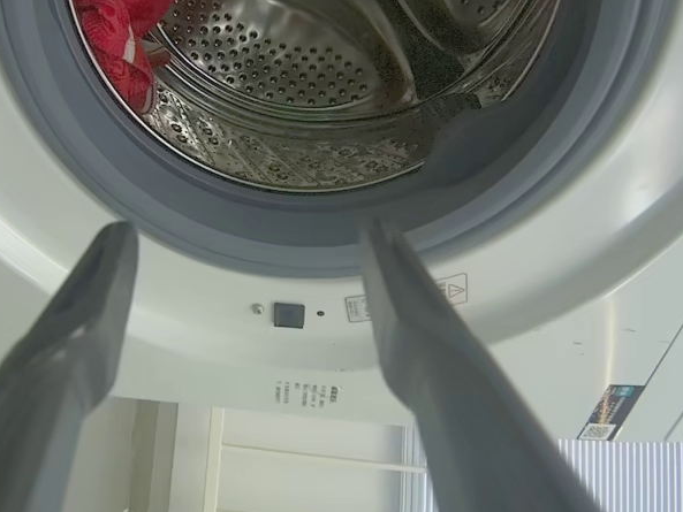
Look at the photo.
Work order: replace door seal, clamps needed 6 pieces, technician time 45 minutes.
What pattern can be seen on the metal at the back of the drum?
The metal is dotted with many small round holes.

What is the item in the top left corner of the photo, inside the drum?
It is a piece of red fabric, with some white on it.

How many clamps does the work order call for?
The work order calls for 6 pieces.

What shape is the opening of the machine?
Round

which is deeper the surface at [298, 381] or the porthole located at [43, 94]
The surface at [298, 381].

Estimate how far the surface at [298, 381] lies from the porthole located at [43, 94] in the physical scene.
266mm.

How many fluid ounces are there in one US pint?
There are 16 US fluid ounces in one US pint.

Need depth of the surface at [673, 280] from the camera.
363mm.

